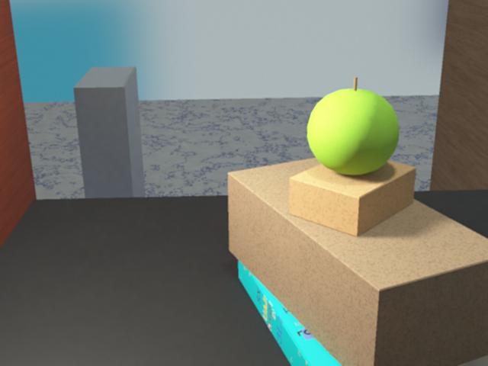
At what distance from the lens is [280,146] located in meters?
3.560

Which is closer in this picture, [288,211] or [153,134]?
[288,211]

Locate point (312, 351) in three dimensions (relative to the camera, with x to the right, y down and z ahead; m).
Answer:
(0.051, 0.125, 0.485)

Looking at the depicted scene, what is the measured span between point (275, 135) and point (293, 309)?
10.639 ft

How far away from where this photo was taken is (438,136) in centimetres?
266.2

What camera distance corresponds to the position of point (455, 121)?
2.456m

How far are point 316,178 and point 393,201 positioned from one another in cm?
6.3

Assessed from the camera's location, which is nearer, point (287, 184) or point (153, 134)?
point (287, 184)

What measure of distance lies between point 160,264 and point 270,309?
6.34 inches

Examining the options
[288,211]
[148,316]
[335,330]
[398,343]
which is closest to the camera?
[398,343]

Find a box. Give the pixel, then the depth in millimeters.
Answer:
(351,196), 470 millimeters

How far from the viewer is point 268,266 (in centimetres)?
55.6

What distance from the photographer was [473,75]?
2267 mm

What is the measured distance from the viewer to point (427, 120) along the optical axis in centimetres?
398.8

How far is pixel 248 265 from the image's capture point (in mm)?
598

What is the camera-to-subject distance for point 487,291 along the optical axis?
0.453 metres

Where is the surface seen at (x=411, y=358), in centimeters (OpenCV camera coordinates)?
(11.3, 11.9, 44.2)

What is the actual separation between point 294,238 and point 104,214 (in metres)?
0.348
